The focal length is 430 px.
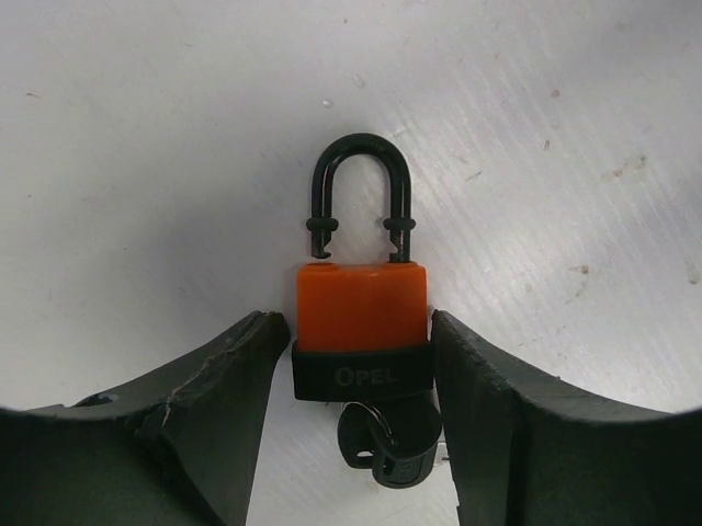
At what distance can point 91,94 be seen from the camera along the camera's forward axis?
135mm

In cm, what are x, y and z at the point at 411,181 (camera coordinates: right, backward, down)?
(2.0, -14.6, -2.9)

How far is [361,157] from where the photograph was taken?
0.14 meters

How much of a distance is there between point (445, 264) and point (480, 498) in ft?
0.27

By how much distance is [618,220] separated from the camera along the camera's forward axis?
0.500ft

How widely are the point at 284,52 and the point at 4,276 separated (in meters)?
0.12

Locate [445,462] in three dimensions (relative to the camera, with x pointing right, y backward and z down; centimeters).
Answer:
(3.7, -16.8, 7.7)

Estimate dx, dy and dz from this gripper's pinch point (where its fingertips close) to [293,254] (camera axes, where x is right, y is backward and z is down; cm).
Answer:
(-2.0, 0.1, -2.2)

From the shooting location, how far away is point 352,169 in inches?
5.67

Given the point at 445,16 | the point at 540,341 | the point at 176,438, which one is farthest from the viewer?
the point at 540,341

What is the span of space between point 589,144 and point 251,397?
13.7cm

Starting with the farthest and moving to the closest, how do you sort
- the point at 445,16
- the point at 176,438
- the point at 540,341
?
1. the point at 540,341
2. the point at 445,16
3. the point at 176,438

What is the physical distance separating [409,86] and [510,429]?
111 mm

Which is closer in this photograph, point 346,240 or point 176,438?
point 176,438

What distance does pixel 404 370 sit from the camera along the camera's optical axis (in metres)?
0.13

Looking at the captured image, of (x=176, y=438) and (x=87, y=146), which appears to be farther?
(x=87, y=146)

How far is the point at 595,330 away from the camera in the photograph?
0.525 feet

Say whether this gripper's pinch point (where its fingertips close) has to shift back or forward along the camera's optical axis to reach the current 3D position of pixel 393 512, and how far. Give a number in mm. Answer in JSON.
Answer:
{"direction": "forward", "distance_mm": 21}

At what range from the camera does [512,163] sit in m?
0.15

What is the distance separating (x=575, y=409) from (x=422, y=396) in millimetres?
79

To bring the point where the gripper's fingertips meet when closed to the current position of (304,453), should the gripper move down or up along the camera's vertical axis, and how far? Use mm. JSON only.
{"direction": "down", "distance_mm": 53}

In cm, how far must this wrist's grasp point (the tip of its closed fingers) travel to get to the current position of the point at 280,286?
2.7

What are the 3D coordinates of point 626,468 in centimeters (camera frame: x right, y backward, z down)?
(3.0, -4.6, 2.2)

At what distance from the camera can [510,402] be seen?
0.236ft

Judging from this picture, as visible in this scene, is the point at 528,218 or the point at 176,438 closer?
the point at 176,438

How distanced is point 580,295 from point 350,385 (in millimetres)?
92

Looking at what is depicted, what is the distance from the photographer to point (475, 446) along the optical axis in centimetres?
9.1
